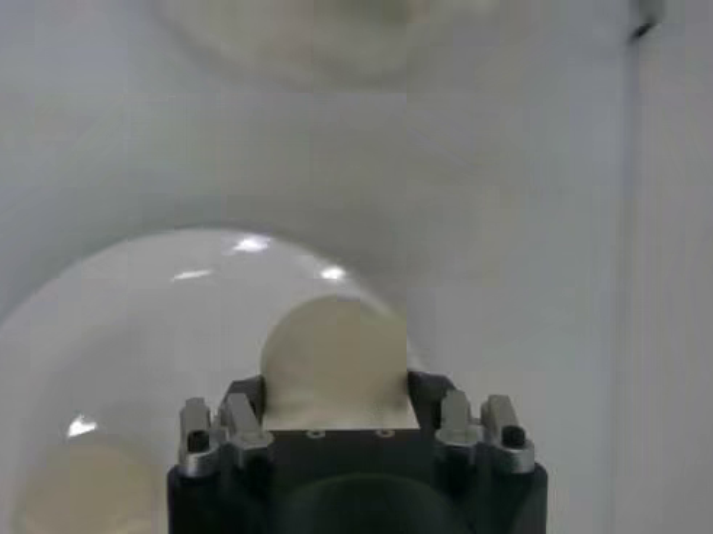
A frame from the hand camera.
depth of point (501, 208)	37.0 centimeters.
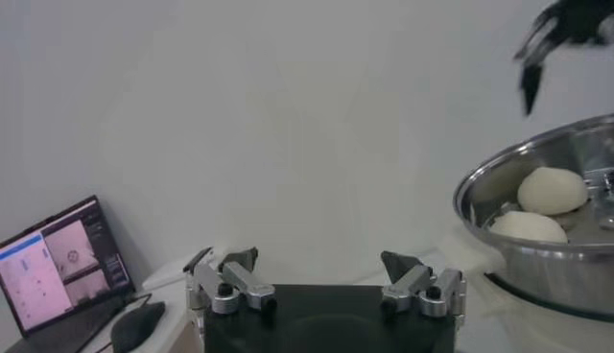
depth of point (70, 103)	72.0 centimeters.
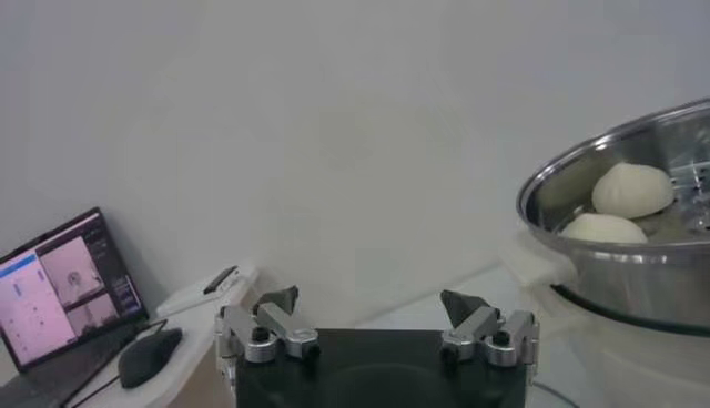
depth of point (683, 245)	22.9 centimeters.
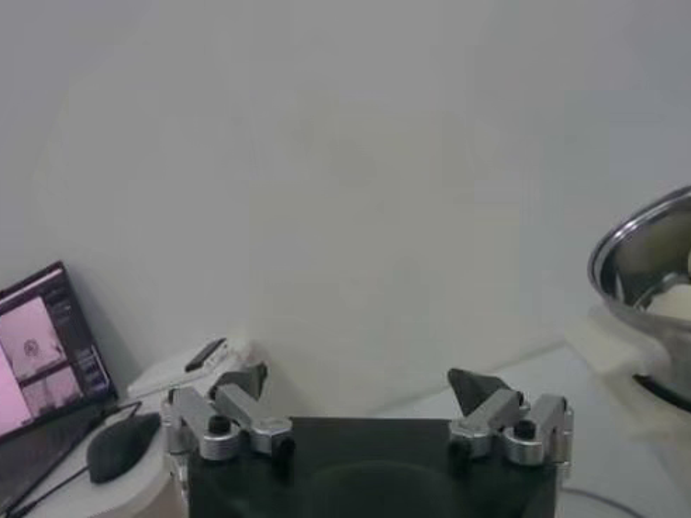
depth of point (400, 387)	74.8 centimeters.
